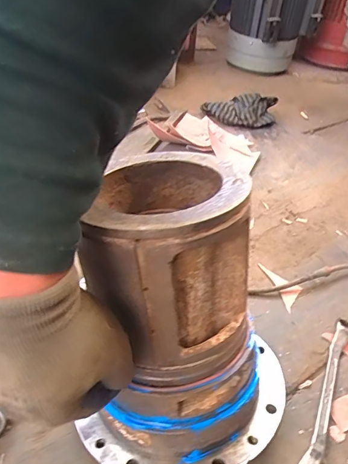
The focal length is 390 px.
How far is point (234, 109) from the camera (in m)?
1.059
